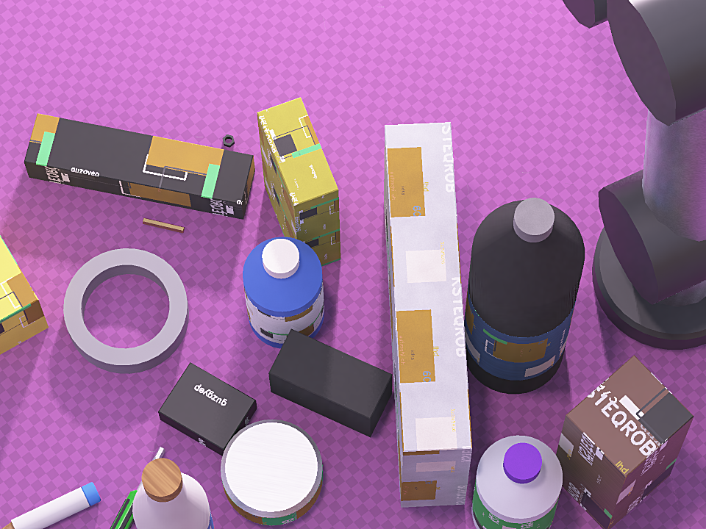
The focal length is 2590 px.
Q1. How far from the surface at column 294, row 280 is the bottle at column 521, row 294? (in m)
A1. 0.22

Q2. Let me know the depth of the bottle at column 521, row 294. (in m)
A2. 1.99

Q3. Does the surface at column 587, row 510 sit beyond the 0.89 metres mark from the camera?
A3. yep

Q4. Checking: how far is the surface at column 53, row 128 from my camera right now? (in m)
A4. 2.26

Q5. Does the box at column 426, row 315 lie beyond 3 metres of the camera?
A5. nope

